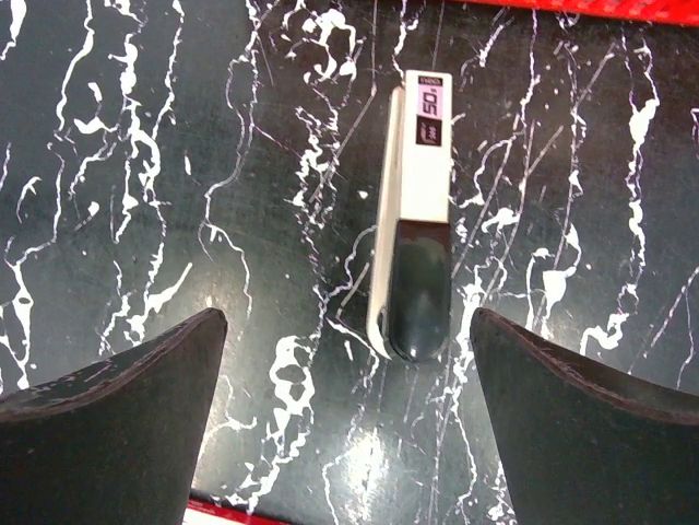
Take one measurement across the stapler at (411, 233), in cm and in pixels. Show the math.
Physical size ≈ 14.1 cm
Endpoints: (406, 359), (419, 71)
Size in pixels = √((419 − 406)² + (359 − 71)²) = 288 px
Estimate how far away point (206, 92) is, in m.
0.247
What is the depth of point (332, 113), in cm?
24.7
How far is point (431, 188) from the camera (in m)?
0.200
